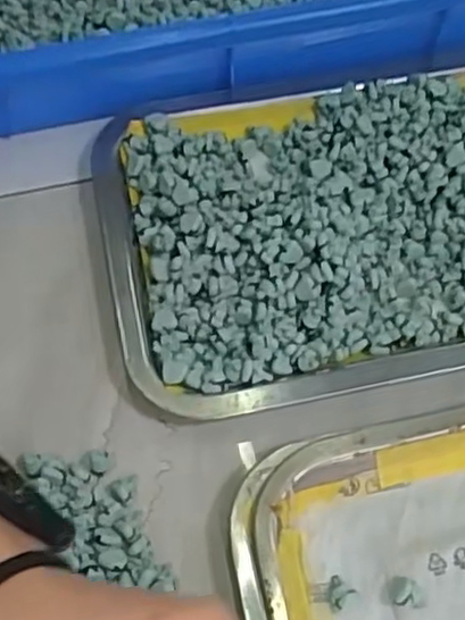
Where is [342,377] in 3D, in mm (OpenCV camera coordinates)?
(54, 34, 371)

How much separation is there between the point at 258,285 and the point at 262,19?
0.149 metres

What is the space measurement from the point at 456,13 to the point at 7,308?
312 mm

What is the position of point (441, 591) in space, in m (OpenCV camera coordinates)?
(0.091, 0.123, 0.320)

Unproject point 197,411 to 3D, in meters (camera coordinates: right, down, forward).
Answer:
(-0.016, 0.049, 0.358)

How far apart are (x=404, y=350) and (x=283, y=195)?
0.102 meters

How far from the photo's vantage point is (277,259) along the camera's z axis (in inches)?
15.51

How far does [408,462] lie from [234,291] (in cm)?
12.2

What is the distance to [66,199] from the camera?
0.451 meters

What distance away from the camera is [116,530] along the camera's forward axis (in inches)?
13.43

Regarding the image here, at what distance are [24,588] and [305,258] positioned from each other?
215 millimetres

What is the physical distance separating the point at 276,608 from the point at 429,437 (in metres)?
0.104

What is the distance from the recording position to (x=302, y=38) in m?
0.460

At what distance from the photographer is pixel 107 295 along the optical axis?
0.416 m

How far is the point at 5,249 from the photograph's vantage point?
1.433ft

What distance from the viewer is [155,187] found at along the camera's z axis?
424 millimetres

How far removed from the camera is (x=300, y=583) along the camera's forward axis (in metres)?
0.316

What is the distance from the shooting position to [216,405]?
1.180ft
